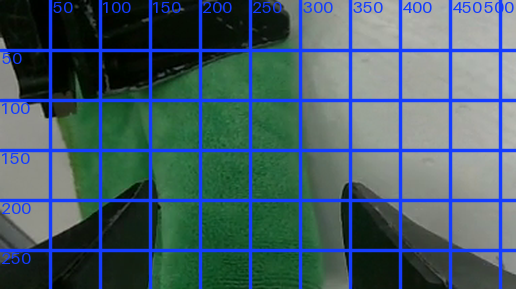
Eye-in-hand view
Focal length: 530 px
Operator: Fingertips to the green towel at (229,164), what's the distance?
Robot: The gap is 46 mm.
